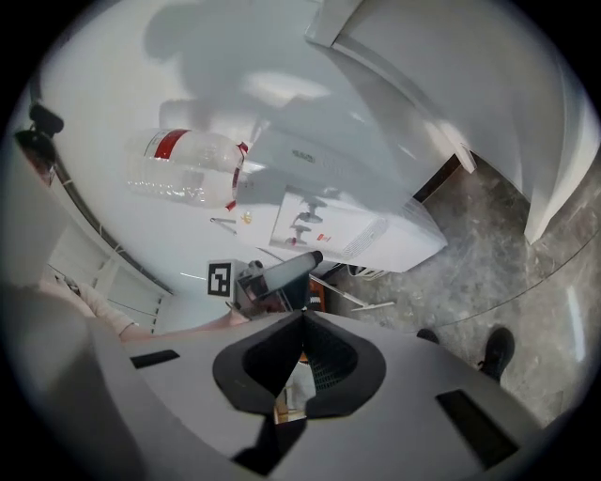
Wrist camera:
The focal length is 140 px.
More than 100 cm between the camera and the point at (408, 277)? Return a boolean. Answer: false
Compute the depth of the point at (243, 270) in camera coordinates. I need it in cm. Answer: 21.1
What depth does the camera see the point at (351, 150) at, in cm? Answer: 47.0
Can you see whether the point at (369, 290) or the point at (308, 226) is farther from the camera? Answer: point at (369, 290)
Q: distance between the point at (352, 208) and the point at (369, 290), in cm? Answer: 79.1
